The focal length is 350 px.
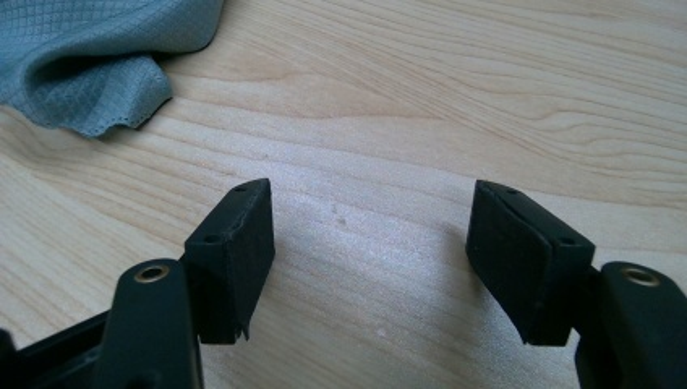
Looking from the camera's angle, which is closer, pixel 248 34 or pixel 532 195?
pixel 532 195

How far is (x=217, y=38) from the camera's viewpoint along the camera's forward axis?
6.04 inches

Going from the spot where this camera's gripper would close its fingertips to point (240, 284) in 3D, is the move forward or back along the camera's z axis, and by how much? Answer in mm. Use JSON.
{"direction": "back", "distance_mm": 43}

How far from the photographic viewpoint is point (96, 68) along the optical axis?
0.416 ft

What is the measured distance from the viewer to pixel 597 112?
13.4cm

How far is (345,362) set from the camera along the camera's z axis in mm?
93

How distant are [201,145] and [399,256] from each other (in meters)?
0.080

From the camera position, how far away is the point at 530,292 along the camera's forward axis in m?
0.069

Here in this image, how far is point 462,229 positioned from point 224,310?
7.6cm

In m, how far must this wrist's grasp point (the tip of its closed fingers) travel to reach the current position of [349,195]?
0.011

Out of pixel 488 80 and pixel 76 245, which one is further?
pixel 488 80

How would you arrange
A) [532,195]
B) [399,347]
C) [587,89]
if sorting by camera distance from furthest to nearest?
[587,89] > [532,195] > [399,347]

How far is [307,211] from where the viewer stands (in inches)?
4.47

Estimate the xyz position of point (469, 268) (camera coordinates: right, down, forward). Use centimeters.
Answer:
(3.8, 2.2, 10.5)

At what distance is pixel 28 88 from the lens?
0.111 meters

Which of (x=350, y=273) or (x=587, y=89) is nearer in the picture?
(x=350, y=273)

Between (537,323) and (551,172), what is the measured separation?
0.071 meters

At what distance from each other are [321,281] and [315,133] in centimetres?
5.4

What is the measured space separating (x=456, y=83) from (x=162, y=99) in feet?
0.376

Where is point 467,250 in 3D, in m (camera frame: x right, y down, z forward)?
(0.038, 0.017, 0.107)

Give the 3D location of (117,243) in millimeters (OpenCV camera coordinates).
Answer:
(-70, 15, 108)

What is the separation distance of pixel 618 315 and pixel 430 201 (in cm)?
6.5

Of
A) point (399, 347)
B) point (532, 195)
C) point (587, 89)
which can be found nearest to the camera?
point (399, 347)

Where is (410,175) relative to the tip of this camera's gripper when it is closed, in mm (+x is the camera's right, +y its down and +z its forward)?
(14, -15, 8)

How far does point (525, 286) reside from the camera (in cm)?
7.1

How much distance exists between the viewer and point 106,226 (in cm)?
11.1

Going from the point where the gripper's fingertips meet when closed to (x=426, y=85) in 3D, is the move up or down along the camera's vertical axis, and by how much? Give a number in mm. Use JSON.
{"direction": "up", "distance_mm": 52}
